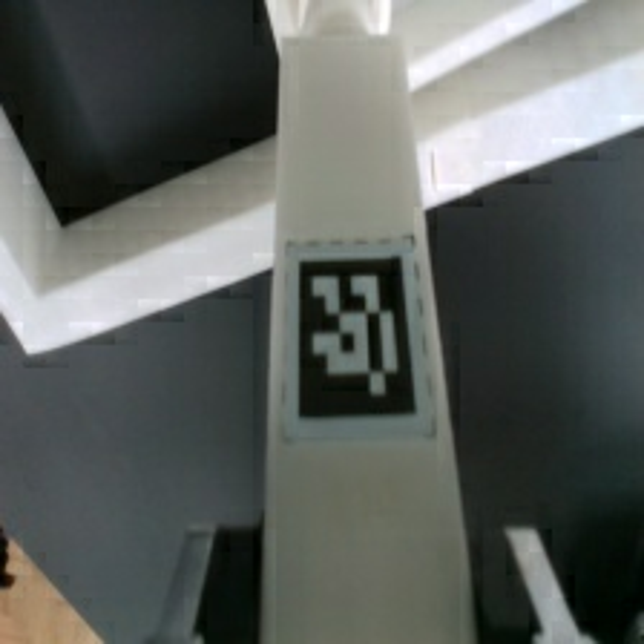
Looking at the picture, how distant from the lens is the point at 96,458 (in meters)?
0.330

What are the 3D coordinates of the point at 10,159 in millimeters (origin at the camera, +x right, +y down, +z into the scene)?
(-149, -42, 214)

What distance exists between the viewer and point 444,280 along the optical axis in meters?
0.259

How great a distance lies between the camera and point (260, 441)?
0.322 metres

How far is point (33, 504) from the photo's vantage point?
354 millimetres

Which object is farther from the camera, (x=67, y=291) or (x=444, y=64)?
(x=67, y=291)

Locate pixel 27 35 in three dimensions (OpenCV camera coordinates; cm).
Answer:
(-13.2, -7.0, 20.0)

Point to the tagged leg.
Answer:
(360,317)

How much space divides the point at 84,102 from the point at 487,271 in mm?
213

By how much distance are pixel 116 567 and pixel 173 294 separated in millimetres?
245

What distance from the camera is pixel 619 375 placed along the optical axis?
11.55 inches

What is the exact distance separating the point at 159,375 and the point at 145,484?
0.076 metres

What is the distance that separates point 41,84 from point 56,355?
11.2cm

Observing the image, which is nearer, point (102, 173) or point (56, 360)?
point (102, 173)

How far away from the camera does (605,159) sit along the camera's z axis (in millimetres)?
226

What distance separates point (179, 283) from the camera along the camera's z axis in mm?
216

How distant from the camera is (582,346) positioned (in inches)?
11.10

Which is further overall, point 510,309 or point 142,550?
point 142,550
